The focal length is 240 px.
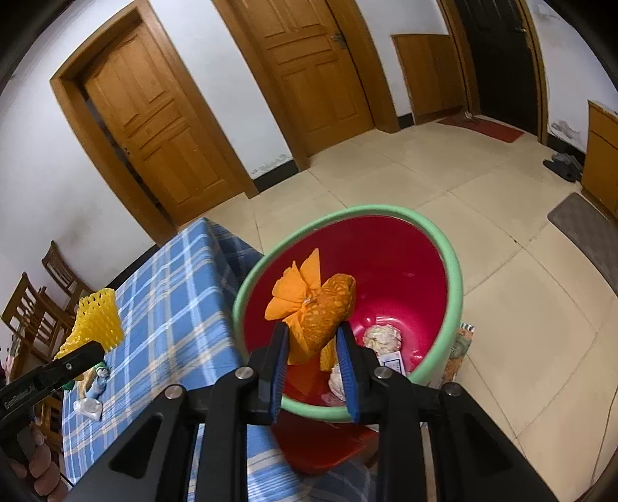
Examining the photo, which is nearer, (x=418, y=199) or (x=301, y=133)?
(x=418, y=199)

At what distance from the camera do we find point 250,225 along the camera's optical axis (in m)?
1.468

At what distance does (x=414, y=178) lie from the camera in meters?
1.185

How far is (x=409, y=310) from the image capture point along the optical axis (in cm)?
38.8

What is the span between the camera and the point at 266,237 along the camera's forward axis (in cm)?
131.0

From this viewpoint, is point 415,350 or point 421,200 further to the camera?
point 421,200

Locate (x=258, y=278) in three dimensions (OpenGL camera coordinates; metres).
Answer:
(-0.065, -0.013, -0.296)

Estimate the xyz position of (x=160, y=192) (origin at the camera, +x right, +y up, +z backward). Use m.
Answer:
(-1.330, 0.679, -1.734)

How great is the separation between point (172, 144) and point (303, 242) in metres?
1.857

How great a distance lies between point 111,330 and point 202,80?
5.468 feet

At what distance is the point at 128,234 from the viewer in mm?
1558

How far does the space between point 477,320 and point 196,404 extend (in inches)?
30.94

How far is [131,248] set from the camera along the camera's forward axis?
1639 millimetres

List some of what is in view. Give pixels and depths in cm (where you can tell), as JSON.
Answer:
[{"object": "red bin", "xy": [450, 270], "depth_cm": 17.3}, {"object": "tiled floor", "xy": [522, 305]}]

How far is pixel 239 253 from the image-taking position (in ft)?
1.668

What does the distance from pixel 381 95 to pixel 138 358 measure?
215.2cm

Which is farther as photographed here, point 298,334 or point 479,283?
point 479,283

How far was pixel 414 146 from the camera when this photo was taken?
4.682 feet
